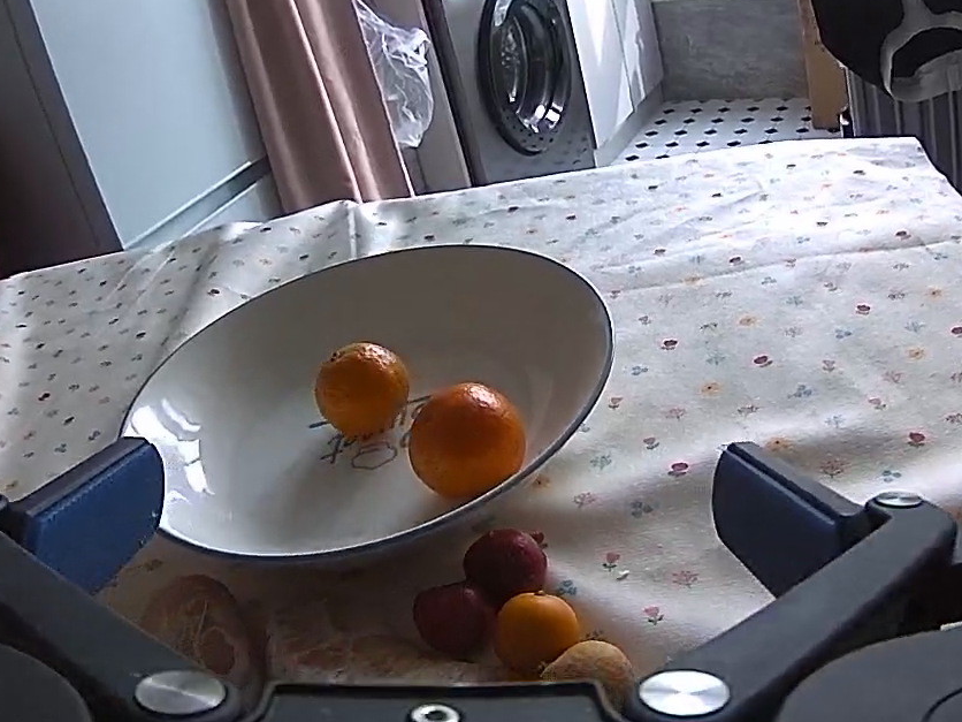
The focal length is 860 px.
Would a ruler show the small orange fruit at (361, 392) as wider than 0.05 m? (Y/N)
N
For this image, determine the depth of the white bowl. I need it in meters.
Close to 0.342 m.
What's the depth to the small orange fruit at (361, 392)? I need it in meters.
Roughly 0.339 m.
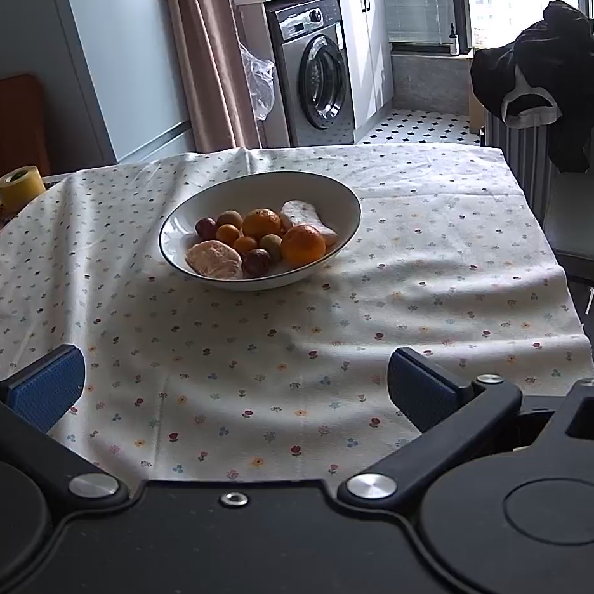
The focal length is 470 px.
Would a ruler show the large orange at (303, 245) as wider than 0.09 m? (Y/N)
N
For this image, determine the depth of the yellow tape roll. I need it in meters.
Close to 0.719 m.
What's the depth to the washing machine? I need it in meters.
Roughly 1.882 m.
